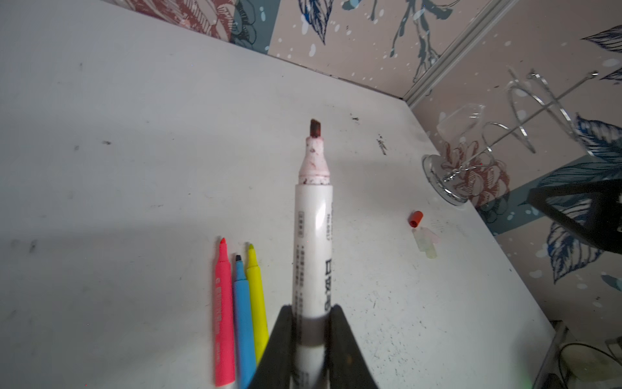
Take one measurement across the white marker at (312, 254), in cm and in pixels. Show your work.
Real span ≈ 1.5 cm
Edge pixels: (293, 254), (331, 254)
Apparent span = 331 - 293 = 38 px
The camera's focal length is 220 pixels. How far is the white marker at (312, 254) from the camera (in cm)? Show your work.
Distance = focal length * real span / apparent span = 220 * 1.5 / 38 = 8.7 cm
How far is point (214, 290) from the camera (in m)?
0.215
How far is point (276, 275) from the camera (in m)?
0.254
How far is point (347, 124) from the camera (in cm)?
50.2
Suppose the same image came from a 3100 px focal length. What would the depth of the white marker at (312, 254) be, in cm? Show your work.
Distance = focal length * real span / apparent span = 3100 * 1.5 / 38 = 122.4 cm
